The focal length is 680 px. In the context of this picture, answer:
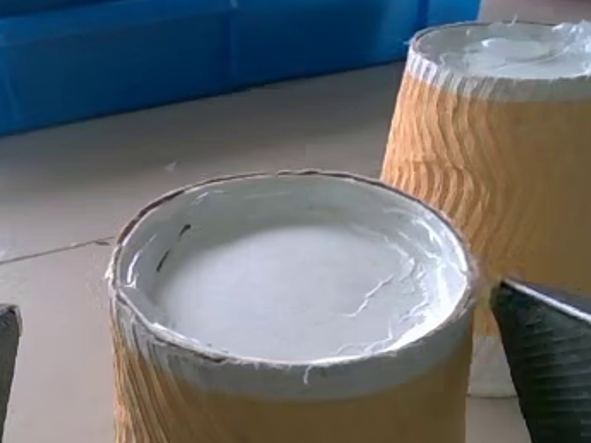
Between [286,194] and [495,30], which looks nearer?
[286,194]

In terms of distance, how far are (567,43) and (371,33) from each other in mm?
233

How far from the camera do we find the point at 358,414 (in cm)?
8.4

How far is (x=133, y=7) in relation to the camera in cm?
32.8

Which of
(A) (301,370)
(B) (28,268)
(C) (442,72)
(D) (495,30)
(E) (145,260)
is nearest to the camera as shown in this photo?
(A) (301,370)

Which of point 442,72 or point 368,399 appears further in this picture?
point 442,72

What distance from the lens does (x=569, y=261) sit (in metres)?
0.179

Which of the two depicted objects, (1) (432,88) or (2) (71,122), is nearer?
(1) (432,88)

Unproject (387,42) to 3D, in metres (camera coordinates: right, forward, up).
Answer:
(0.052, 0.416, 0.103)

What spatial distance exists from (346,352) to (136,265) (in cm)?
3.5

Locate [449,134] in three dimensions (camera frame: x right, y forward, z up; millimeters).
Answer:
(35, 168, 20)

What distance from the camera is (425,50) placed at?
0.585ft

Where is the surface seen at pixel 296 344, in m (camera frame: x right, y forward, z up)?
(0.000, 0.087, -0.016)

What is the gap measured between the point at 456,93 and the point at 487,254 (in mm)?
40

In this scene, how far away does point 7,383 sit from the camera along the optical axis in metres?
0.093

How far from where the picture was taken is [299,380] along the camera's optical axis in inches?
3.17

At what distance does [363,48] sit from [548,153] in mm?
260

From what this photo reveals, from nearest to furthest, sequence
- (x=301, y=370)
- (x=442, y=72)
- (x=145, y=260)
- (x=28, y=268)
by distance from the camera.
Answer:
(x=301, y=370) < (x=145, y=260) < (x=442, y=72) < (x=28, y=268)

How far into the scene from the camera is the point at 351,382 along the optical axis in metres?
0.082

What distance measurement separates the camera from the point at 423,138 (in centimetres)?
17.5

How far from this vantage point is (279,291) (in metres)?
0.099

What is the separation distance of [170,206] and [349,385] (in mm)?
46

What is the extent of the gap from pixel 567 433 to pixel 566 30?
0.133m
